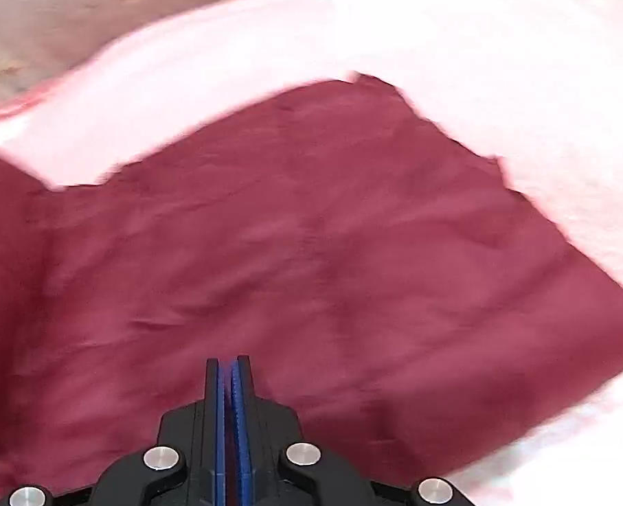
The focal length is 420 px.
Input: What distance is the spot at (159, 86) from the camera at? A rough figure will do. Tell me briefly.
Output: Close to 0.44 m.
Input: distance from the spot at (420, 89) to the spot at (542, 195)? A rough figure will do. Tell me briefly.
Output: 0.14 m or so.
Input: Say the depth of the spot at (422, 66). A rough figure will do. Tell me briefly.
Output: About 0.32 m from the camera.
